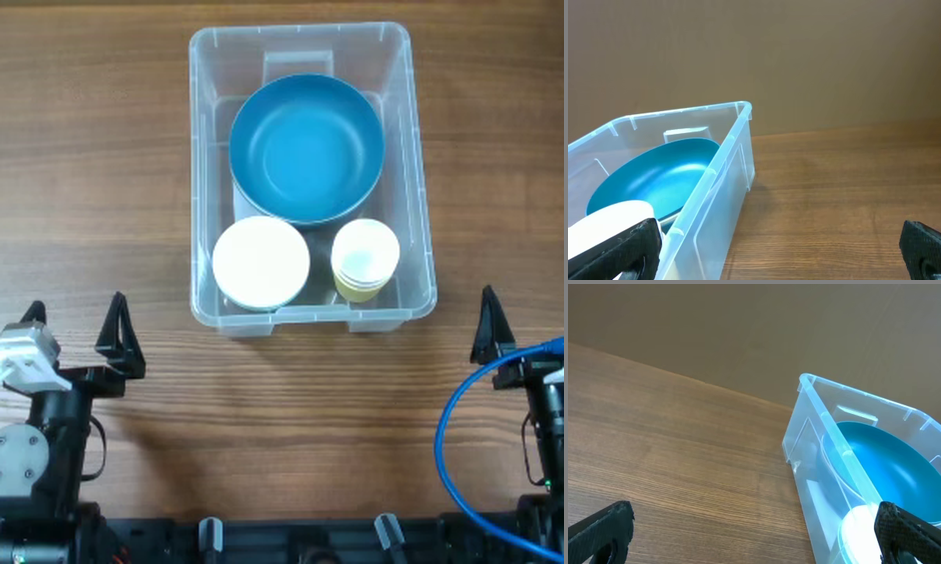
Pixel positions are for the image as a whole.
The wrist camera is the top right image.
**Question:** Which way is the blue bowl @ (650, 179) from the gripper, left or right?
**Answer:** From what I can see, left.

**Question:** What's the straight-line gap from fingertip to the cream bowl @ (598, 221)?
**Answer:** 20.3 centimetres, roughly.

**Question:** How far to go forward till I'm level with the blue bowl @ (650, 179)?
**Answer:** Approx. 29.3 centimetres.

